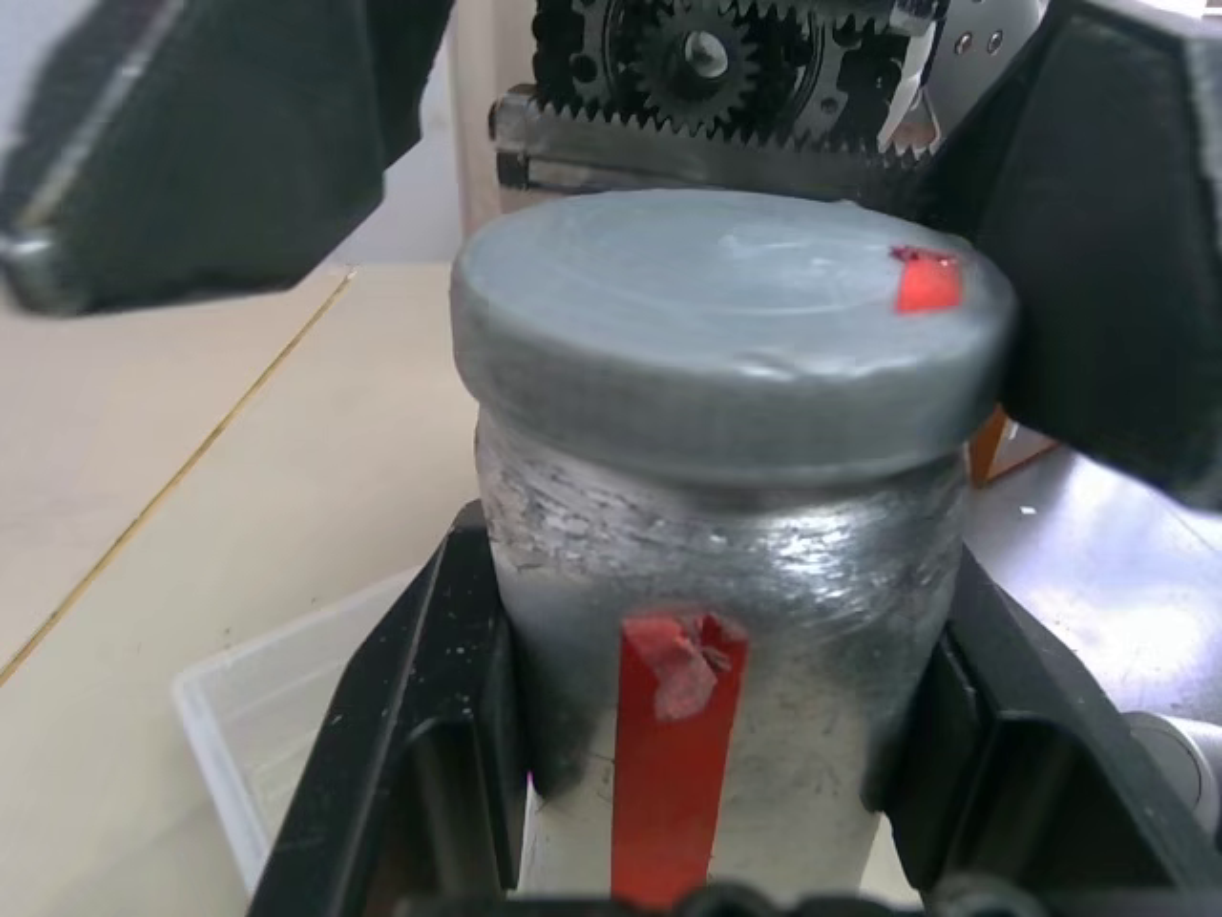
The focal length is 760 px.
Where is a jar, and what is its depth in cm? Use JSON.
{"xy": [713, 633], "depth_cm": 5.8}
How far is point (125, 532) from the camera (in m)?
0.350
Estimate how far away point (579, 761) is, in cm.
6.9
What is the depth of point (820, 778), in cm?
6.6
